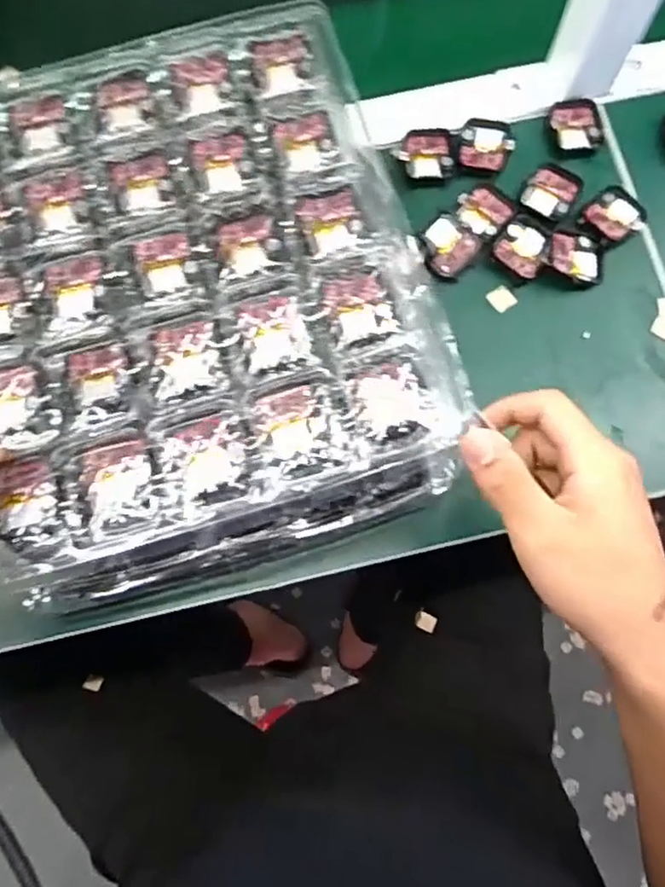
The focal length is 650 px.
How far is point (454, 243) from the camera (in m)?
0.461
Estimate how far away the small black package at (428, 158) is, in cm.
48.6
